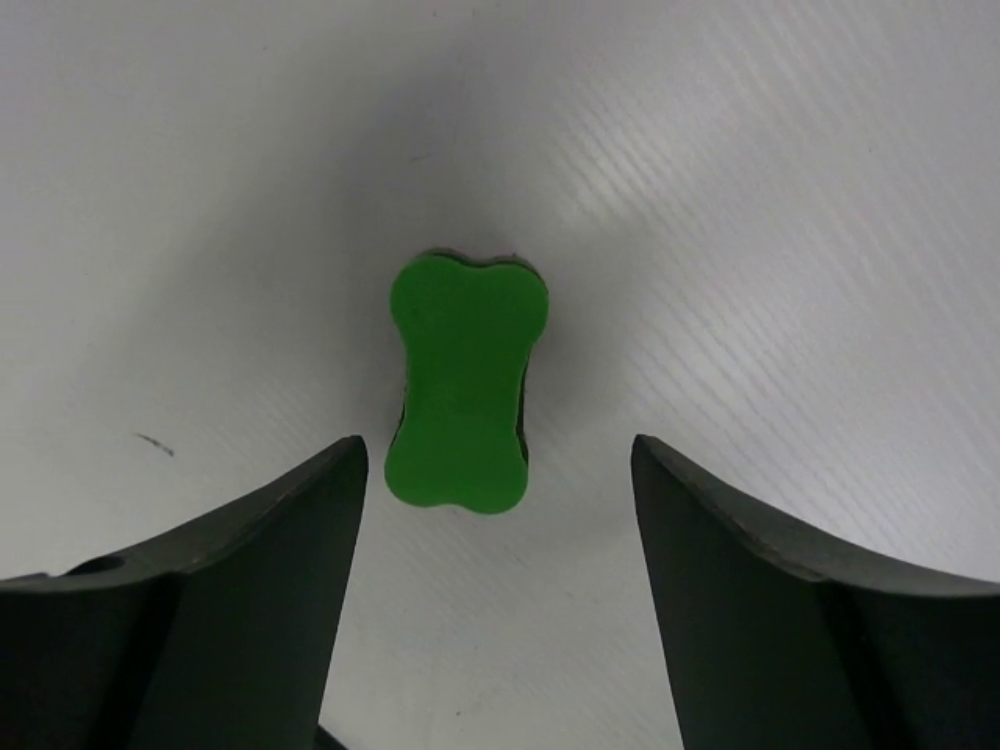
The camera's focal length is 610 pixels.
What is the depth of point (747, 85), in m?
0.153
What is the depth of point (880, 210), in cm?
16.2
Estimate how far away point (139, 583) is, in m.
0.066
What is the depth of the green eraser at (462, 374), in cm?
17.4
